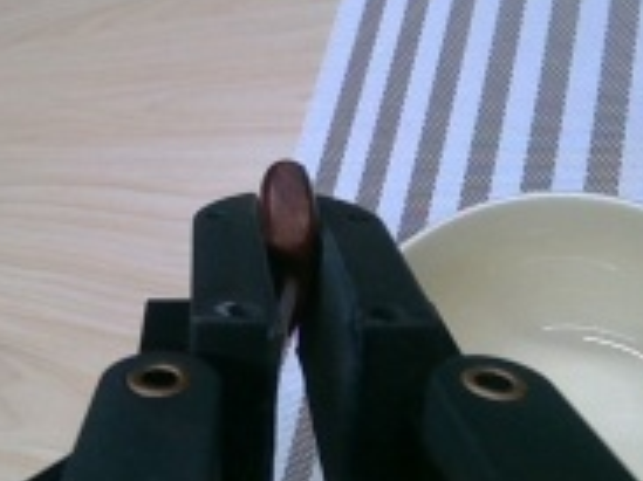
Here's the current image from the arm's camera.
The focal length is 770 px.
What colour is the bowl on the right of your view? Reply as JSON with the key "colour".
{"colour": "cream"}
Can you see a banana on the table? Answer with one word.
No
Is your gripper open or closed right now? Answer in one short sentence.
My gripper is closed around a brown object.
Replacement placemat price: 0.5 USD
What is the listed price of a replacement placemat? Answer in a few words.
0.5 USD
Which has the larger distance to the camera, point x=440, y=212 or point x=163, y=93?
point x=163, y=93
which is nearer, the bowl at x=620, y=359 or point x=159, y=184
the bowl at x=620, y=359
